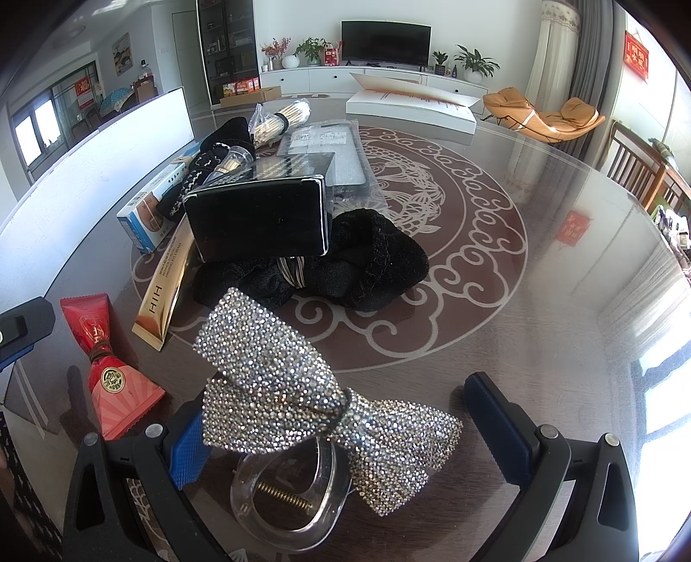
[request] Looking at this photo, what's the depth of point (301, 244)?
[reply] Roughly 101 millimeters from the viewpoint.
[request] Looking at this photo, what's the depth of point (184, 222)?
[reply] Roughly 137 millimeters from the viewpoint.
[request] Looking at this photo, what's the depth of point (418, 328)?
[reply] Roughly 131 millimeters from the viewpoint.
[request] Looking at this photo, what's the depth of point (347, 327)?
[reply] Roughly 132 millimeters from the viewpoint.
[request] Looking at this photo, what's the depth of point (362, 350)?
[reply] Roughly 125 millimeters from the viewpoint.
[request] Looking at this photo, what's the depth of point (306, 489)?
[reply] Roughly 87 millimeters from the viewpoint.
